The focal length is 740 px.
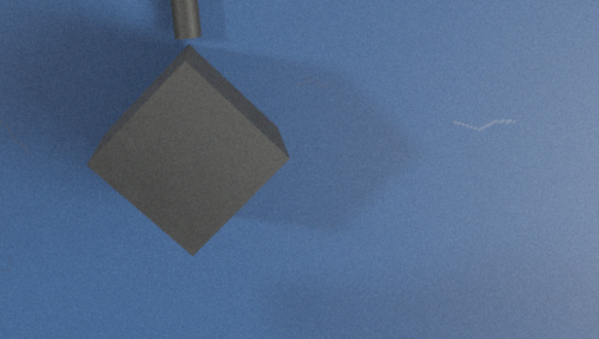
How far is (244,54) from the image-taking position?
5.49 inches

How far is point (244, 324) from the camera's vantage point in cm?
15.5

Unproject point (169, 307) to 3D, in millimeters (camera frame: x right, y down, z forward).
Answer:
(-27, 28, 152)

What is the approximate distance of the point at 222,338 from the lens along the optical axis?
0.155 m

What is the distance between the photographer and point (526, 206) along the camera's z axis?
155 millimetres

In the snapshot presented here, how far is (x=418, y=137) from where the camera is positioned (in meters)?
0.148

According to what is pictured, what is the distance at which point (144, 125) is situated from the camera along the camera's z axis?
0.117m

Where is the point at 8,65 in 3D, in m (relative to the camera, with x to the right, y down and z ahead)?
(-0.054, -0.019, 0.135)

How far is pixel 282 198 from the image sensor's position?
14.8cm

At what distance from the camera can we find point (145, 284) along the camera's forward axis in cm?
15.0

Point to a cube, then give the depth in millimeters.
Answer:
[190,151], 120 millimeters
